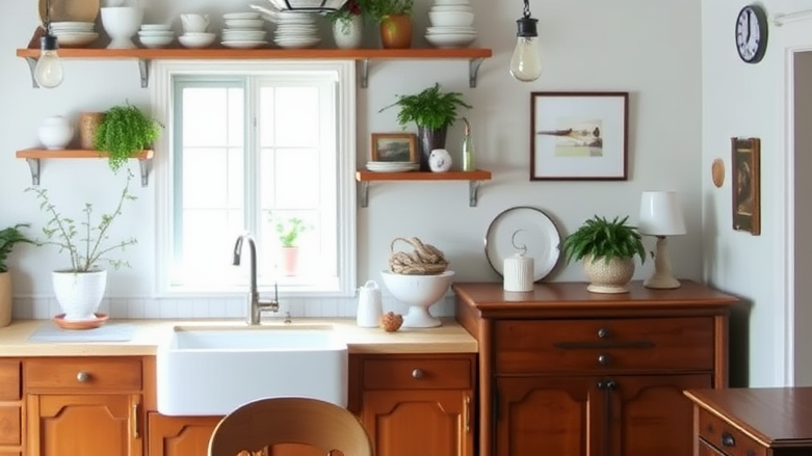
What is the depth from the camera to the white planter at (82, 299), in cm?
491.0
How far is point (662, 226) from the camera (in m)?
4.863
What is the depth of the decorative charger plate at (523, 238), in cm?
515.2
